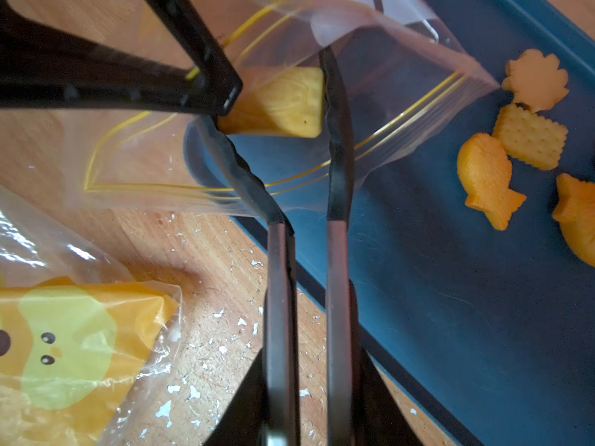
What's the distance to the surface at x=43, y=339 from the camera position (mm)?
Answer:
162 mm
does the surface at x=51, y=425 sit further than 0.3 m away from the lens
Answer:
no
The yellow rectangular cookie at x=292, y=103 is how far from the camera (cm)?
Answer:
10.7 cm
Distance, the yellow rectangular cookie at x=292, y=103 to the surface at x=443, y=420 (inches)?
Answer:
8.5 in
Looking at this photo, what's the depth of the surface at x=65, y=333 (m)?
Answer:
0.163 m
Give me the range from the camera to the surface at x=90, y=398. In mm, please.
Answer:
176 mm
